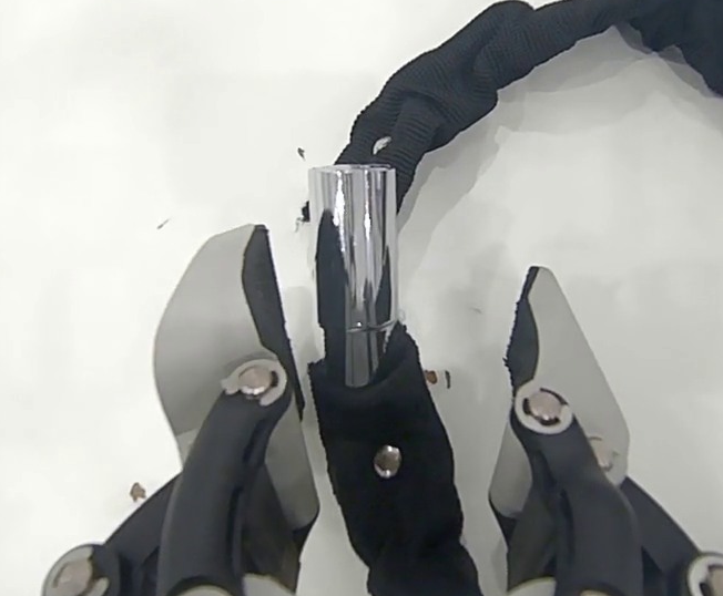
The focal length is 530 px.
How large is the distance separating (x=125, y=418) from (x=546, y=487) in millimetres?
116

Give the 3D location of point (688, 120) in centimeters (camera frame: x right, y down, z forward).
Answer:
(9.6, -5.2, 14.5)

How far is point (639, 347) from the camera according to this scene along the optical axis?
0.133m

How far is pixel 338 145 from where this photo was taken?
160 millimetres

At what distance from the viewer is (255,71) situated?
0.559 feet

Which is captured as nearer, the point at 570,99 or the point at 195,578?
the point at 195,578

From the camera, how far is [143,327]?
155 mm

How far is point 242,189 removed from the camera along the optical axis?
16.1 centimetres

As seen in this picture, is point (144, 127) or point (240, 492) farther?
point (144, 127)

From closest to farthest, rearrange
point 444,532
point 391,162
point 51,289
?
point 444,532 → point 391,162 → point 51,289

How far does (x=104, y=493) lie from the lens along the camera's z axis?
145mm

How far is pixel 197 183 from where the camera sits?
0.163m

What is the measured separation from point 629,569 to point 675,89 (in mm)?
140

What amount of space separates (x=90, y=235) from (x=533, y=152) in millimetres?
135

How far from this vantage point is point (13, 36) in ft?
0.617

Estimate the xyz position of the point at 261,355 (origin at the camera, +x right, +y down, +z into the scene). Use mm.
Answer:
(-18, 10, 96)

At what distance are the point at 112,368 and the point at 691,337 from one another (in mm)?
157

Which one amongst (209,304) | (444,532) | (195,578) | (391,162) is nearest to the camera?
(195,578)

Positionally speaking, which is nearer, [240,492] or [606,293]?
[240,492]

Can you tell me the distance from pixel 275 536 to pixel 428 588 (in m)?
0.047

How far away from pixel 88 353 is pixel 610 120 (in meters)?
0.166

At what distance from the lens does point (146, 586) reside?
0.247 feet

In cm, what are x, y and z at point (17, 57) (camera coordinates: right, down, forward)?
(-12.1, -8.4, 18.5)
